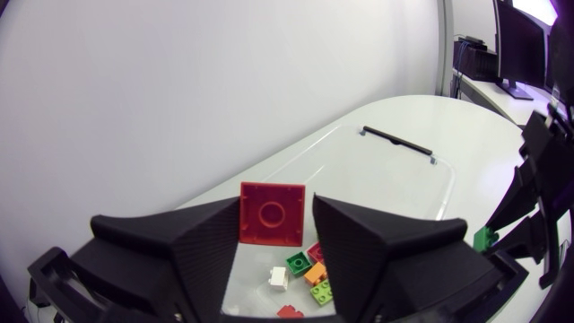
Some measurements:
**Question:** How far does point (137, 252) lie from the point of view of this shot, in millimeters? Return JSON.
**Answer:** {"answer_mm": 37}

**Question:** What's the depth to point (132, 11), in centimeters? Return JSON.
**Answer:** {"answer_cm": 24.8}

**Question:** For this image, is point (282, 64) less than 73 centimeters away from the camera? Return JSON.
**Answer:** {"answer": true}

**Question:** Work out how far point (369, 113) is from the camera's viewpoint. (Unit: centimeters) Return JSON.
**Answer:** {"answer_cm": 65.1}

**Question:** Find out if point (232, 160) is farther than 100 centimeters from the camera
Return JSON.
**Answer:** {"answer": false}

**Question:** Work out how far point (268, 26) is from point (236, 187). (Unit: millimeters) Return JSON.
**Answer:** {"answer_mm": 400}

